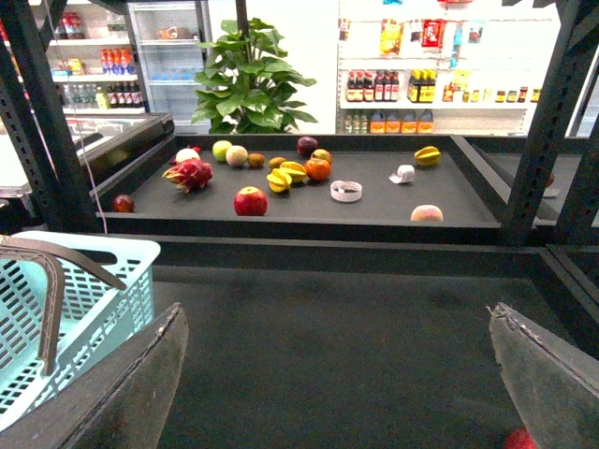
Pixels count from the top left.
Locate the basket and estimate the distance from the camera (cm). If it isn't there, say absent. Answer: (x=103, y=310), 46 cm
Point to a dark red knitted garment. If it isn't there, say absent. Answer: absent
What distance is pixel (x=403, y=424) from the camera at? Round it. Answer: About 53 cm
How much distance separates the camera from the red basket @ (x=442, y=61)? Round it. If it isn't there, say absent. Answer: absent
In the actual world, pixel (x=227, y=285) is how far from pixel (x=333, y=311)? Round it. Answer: About 24 cm
